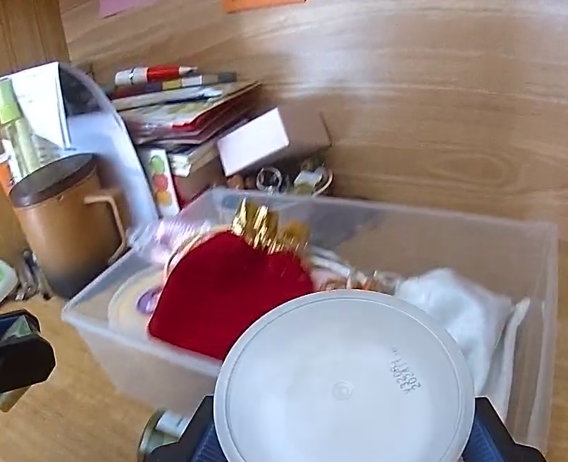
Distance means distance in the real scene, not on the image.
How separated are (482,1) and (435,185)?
0.169 metres

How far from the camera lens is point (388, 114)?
0.365m

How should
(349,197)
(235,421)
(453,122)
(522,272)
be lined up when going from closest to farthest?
(235,421), (522,272), (453,122), (349,197)

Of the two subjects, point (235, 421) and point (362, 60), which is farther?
point (362, 60)

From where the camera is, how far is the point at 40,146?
39.9 centimetres

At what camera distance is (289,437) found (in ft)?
0.297

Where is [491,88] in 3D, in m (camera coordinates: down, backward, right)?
(-0.120, -0.310, 0.161)

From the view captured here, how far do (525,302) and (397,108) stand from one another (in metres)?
0.203

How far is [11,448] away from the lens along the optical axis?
0.765 feet

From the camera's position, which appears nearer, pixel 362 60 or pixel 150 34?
pixel 362 60

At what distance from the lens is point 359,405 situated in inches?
3.67

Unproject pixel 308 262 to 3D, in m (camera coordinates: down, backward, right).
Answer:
(0.016, -0.229, 0.013)

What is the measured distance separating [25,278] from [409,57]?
17.03 inches

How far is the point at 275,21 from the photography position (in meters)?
0.372

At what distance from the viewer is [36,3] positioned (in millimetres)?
440

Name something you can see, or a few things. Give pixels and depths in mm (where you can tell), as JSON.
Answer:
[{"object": "round white tub", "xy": [343, 401], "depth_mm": 95}, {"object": "dark green jar", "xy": [161, 433]}]

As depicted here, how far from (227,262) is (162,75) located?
0.921 ft

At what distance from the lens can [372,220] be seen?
11.06 inches
